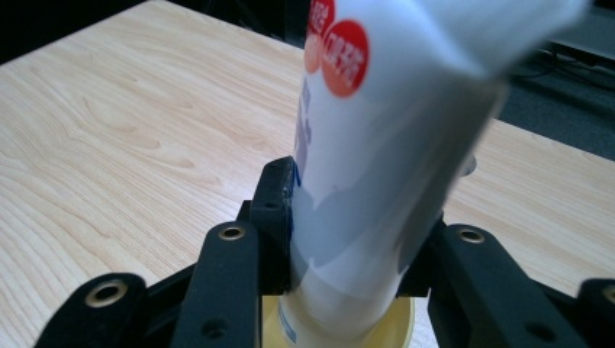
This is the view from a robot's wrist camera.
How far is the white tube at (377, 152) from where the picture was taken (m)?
0.051
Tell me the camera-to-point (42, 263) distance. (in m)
0.247
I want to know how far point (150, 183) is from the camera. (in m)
0.295
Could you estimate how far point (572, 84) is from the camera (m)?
1.505
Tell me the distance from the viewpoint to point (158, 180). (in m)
0.297
